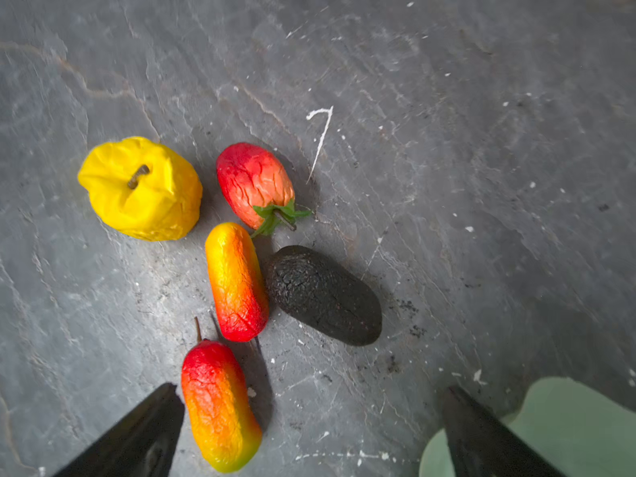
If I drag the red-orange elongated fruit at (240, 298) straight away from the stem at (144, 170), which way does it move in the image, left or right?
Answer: right
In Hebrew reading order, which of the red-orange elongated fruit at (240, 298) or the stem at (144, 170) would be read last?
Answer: the stem
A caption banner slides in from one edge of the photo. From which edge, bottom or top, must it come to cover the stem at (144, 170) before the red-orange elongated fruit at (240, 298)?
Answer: top
